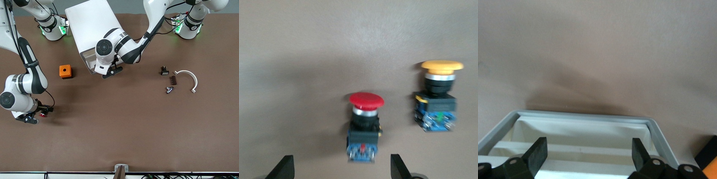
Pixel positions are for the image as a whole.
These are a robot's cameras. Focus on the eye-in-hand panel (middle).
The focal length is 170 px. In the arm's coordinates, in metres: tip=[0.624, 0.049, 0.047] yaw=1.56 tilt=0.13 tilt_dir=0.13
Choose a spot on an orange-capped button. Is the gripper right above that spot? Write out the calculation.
Orange-capped button: pixel (437, 97)
Spot straight below the gripper: (343, 134)
Offset right in the image ≈ 0.104 m
Offset up in the image ≈ 0.053 m
Image right, in the arm's axes = (cos(yaw), sin(yaw)) = (cos(1.56), sin(1.56)) = (0.011, 1.000)
Image up, in the arm's axes = (-sin(yaw), cos(yaw)) = (-1.000, 0.011)
Move = offset right × image right + offset up × image up = 0.104 × (0.011, 1.000) + 0.053 × (-1.000, 0.011) = (-0.052, 0.105) m
Target = tip + move = (0.624, 0.049) + (-0.052, 0.105) = (0.572, 0.154) m
Distance to move = √((-0.052)² + 0.105²) = 0.117 m
Lined up (within 0.02 m)? 0.117 ≥ 0.02, so no
